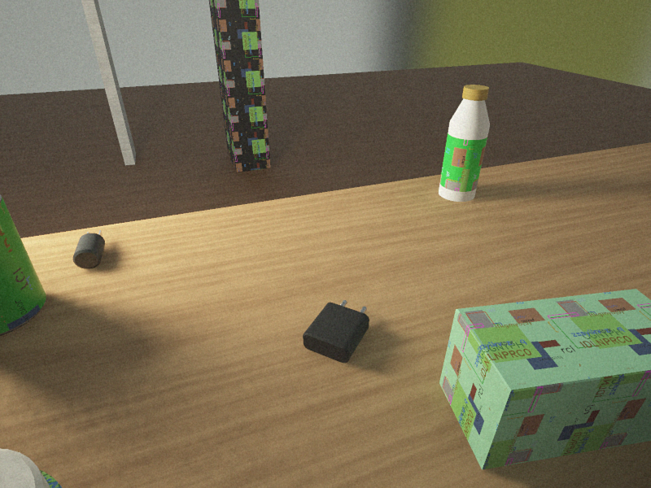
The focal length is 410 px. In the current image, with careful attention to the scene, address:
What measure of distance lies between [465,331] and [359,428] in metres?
0.096

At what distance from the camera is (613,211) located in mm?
546

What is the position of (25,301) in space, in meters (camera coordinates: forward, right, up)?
(0.354, -0.256, -0.049)

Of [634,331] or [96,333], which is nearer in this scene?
[634,331]

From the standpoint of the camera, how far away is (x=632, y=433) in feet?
0.856

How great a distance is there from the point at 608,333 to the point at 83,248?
45.4 cm

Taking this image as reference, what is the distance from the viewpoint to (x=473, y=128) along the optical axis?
516 millimetres

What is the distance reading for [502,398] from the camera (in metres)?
0.223

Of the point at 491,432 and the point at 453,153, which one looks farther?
the point at 453,153

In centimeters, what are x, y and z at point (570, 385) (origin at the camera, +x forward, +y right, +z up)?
(22.1, 13.1, -7.5)

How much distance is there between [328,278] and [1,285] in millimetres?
277

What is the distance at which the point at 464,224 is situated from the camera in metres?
0.517

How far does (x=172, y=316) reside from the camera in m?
0.370

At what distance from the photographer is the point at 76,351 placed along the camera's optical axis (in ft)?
1.098

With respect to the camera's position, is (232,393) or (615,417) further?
(232,393)

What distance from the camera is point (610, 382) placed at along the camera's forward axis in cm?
22.6

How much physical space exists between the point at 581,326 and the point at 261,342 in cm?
23.1
